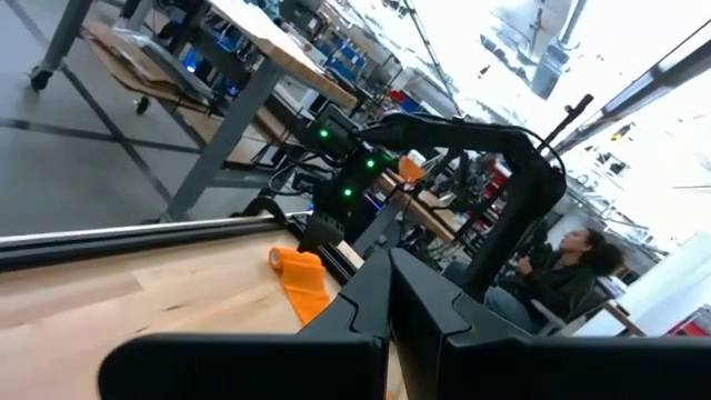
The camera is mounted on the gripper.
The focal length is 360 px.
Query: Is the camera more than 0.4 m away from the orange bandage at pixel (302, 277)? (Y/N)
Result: Y.
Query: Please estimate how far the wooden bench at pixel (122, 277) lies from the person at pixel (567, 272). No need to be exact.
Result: 2.3 m.
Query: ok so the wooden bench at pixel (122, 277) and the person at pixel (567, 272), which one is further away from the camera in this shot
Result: The person.
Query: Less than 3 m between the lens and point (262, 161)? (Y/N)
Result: Y.
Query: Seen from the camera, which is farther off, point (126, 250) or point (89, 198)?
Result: Point (89, 198).
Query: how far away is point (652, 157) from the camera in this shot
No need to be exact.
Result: 3.8 m.
